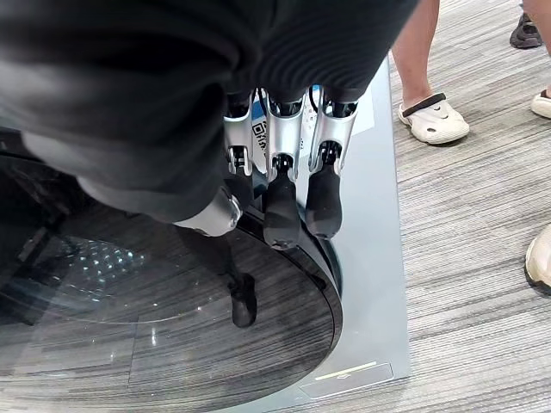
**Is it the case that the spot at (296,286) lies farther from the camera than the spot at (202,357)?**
no

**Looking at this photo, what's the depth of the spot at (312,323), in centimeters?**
25.1 cm

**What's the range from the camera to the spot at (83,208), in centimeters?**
15.0 cm

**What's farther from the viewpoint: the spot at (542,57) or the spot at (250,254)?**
the spot at (542,57)

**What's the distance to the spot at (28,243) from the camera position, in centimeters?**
16.3 cm

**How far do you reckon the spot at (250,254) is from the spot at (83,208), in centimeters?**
10.1 cm

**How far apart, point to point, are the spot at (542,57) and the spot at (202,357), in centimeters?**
145.0 cm

